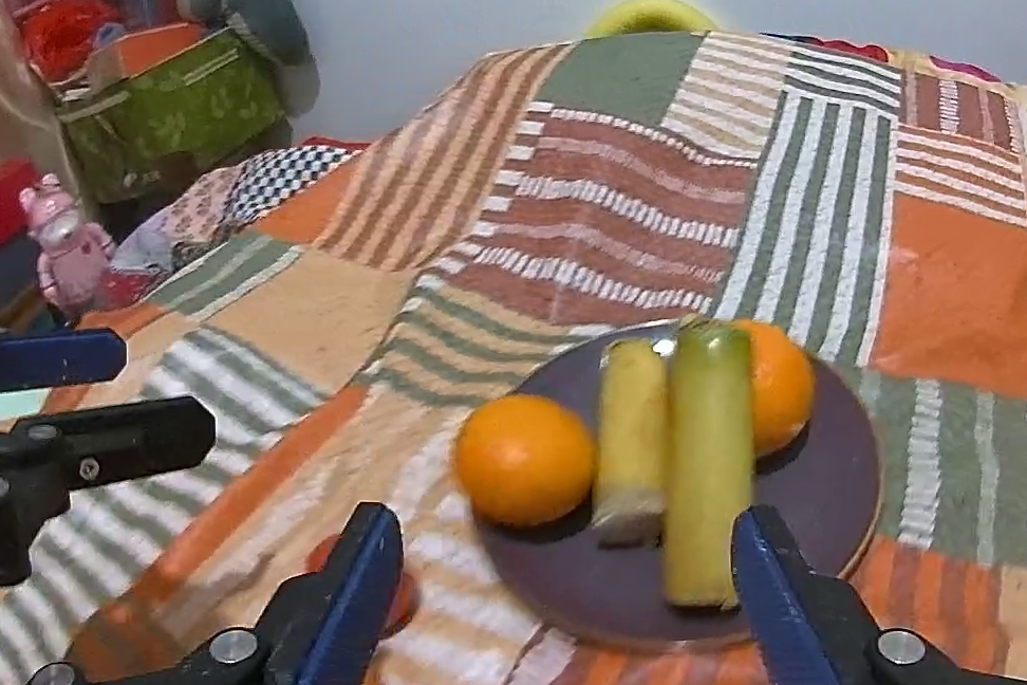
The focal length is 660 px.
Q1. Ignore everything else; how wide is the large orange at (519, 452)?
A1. 6.0 centimeters

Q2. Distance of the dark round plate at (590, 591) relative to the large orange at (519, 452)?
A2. 6.5 centimeters

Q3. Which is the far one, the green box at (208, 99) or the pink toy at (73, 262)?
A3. The green box

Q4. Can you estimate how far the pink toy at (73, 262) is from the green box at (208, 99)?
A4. 69.1 centimeters

